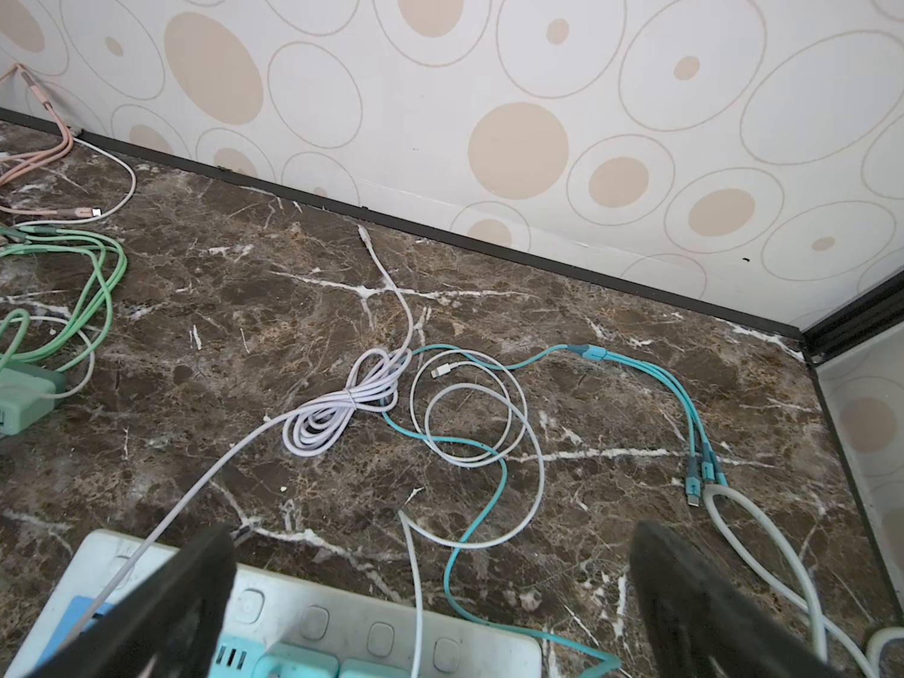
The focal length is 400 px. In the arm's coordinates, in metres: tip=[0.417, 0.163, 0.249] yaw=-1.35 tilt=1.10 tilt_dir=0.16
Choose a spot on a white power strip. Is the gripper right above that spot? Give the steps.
White power strip: pixel (279, 609)
Going straight down, the gripper lands at: (391, 600)
Error right in the image ≈ -0.069 m
Error up in the image ≈ -0.004 m
Image right, in the arm's axes = (cos(yaw), sin(yaw)) = (cos(-1.35), sin(-1.35)) = (0.219, -0.976)
Image up, in the arm's axes = (-sin(yaw), cos(yaw)) = (0.976, 0.219)
Move = error right × image right + error up × image up = -0.069 × (0.219, -0.976) + (-0.004) × (0.976, 0.219) = (-0.019, 0.066) m
New position = tip + move = (0.417, 0.163) + (-0.019, 0.066) = (0.398, 0.229) m
Length of the move = √((-0.019)² + 0.066²) = 0.069 m
Lined up (within 0.02 m)? 0.069 ≥ 0.02, so no
